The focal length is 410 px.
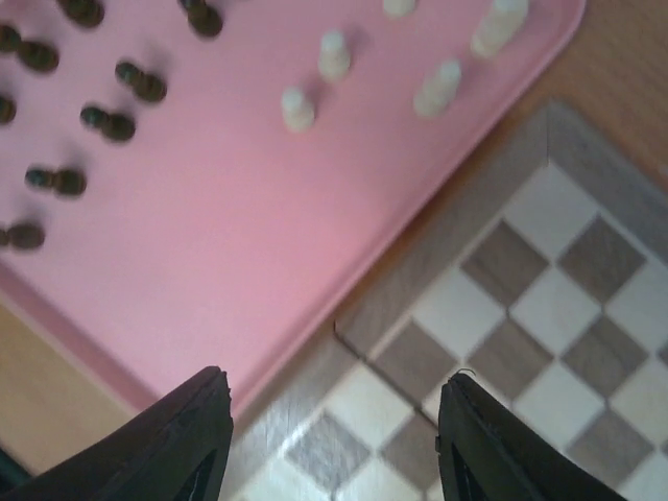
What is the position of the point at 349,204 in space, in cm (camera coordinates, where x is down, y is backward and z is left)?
(-2.3, -20.6, -0.7)

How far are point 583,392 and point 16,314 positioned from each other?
274mm

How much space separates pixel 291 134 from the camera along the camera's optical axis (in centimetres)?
20.6

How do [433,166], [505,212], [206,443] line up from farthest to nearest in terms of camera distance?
[433,166] → [505,212] → [206,443]

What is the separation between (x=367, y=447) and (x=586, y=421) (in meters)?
0.100

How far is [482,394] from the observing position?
0.077 metres

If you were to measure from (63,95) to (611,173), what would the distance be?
0.269 metres

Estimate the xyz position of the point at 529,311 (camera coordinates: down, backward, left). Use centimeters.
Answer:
(2.8, -18.3, -8.8)

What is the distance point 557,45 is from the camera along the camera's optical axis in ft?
0.615

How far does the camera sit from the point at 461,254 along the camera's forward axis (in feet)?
0.602

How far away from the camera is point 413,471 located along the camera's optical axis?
186mm

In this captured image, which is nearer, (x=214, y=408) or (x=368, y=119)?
(x=214, y=408)

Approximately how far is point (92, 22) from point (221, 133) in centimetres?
8.4

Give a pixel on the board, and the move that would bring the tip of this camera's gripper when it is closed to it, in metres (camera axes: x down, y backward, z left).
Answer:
(543,303), offset (-0.010, -0.088, -0.093)

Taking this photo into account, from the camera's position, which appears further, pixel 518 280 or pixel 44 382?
pixel 44 382

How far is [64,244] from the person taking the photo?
21.2 centimetres

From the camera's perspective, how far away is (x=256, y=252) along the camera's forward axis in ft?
0.685

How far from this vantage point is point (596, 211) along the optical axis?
0.181 meters
